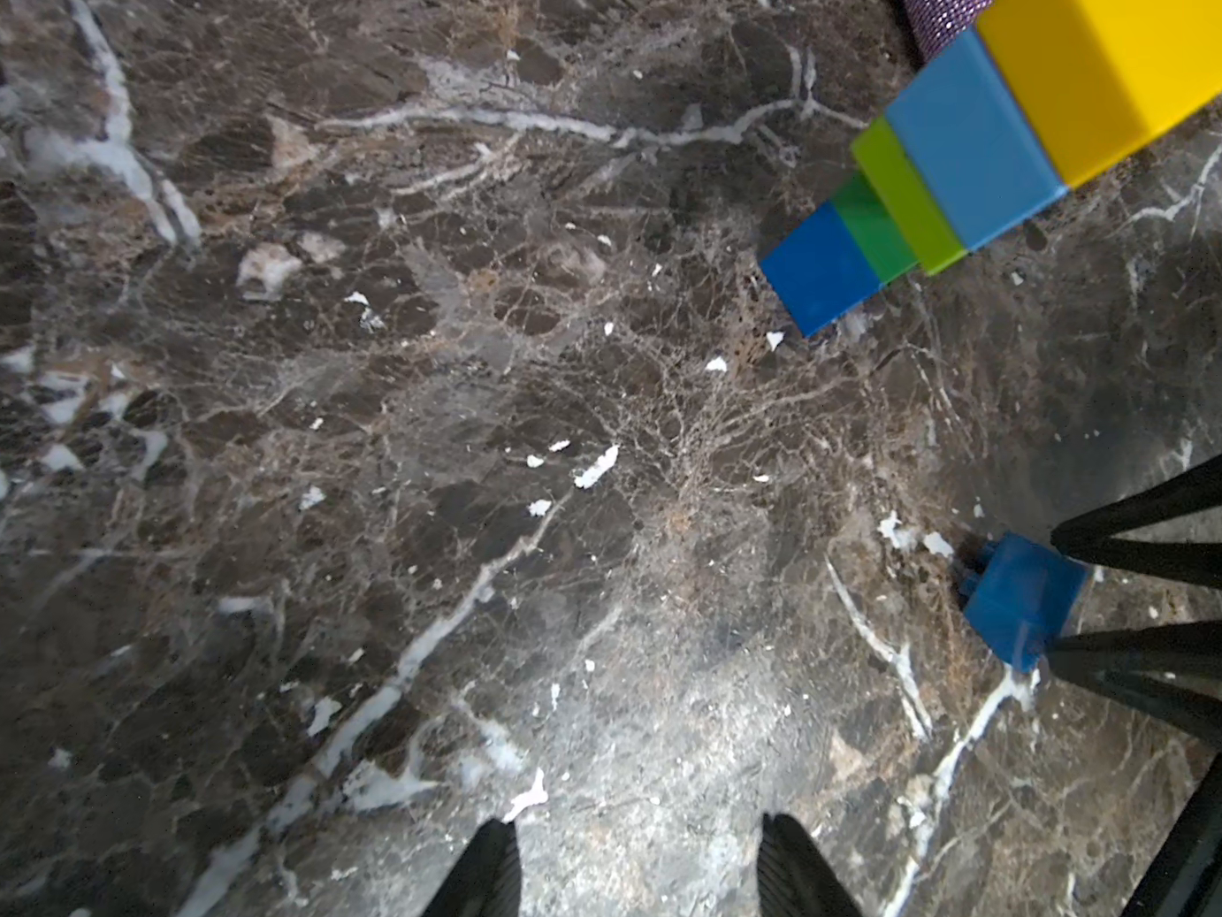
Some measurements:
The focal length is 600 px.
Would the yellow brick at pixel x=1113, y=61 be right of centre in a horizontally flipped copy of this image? no
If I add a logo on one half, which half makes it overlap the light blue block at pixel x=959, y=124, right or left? right
